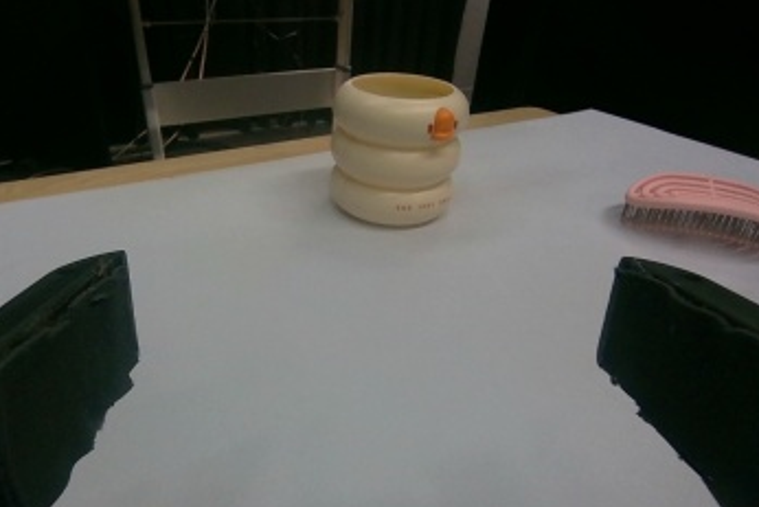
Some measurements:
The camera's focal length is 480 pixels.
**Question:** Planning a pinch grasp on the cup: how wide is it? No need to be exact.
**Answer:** 4 inches

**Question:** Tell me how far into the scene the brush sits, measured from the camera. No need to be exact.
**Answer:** 14 inches

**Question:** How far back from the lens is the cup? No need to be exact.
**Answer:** 13 inches

